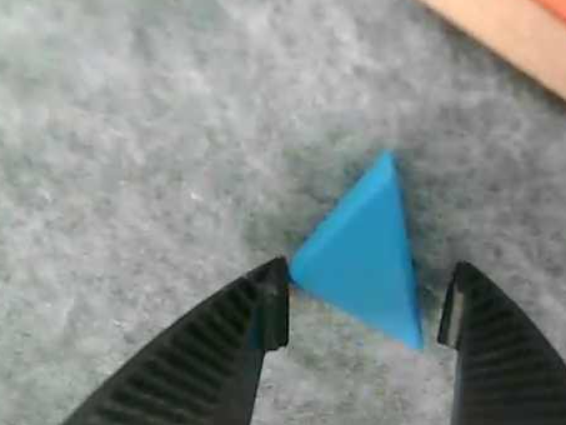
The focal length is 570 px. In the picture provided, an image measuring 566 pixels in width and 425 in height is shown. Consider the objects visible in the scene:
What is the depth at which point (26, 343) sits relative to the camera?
0.465 feet

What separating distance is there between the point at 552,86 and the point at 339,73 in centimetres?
3.7

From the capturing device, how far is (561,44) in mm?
89

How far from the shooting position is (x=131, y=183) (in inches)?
4.59

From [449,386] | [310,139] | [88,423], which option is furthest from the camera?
[449,386]

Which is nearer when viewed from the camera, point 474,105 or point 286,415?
point 474,105

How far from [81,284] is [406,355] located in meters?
0.076

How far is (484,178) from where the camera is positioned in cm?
10.9

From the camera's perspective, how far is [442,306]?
12.6 centimetres

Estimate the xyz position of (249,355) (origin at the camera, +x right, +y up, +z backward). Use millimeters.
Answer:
(-6, -25, -103)

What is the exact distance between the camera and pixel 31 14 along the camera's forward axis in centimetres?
10.1

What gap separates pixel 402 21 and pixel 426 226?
4.2 cm

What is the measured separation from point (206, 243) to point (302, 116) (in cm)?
3.6

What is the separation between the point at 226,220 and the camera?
0.390 ft

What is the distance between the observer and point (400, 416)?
0.143 metres

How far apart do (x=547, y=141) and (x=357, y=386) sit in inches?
2.89

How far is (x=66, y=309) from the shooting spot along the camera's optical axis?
0.135m

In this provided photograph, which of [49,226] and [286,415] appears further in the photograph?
[286,415]

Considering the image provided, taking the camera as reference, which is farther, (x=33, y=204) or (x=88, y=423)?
(x=33, y=204)

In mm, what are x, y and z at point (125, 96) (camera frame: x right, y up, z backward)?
(-29, 22, -107)

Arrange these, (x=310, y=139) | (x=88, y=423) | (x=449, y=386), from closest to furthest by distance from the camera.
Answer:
(x=88, y=423), (x=310, y=139), (x=449, y=386)

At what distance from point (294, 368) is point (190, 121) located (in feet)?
0.215

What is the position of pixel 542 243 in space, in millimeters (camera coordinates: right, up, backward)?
(54, -6, -115)
